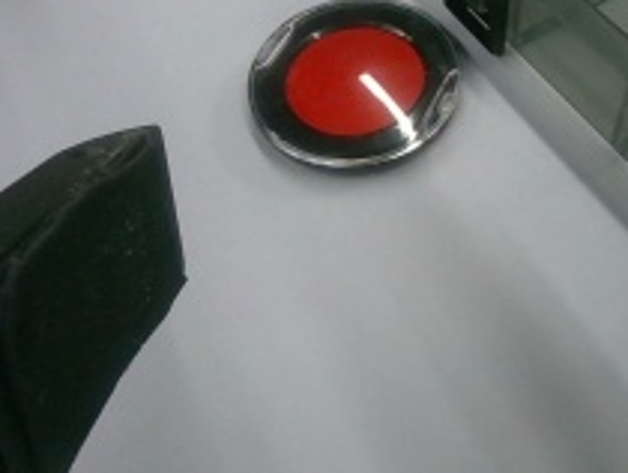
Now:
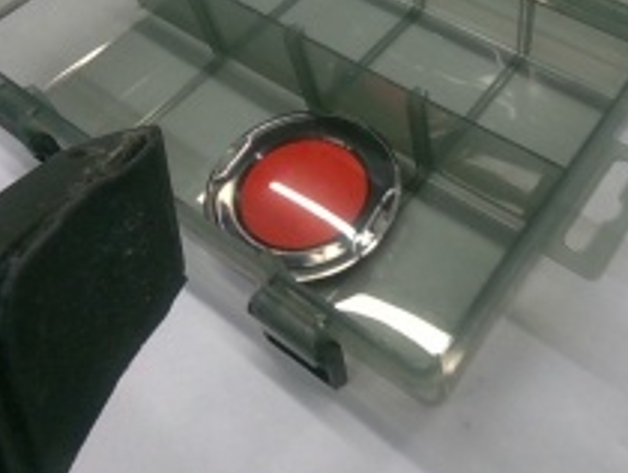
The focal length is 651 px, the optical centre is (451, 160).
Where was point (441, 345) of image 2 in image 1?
out of view
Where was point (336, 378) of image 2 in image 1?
out of view
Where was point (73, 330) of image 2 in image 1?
on the gripper
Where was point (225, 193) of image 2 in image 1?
out of view
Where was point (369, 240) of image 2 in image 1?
out of view
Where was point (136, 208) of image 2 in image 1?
on the gripper
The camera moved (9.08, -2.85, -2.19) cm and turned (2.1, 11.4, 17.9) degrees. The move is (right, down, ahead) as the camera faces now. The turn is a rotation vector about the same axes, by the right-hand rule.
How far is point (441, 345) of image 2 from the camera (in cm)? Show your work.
In image 1: out of view, so can't triangulate
Depth by eye ≈ 18.2 cm
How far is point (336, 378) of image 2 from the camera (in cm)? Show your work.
In image 1: out of view, so can't triangulate
Depth by eye ≈ 17.0 cm
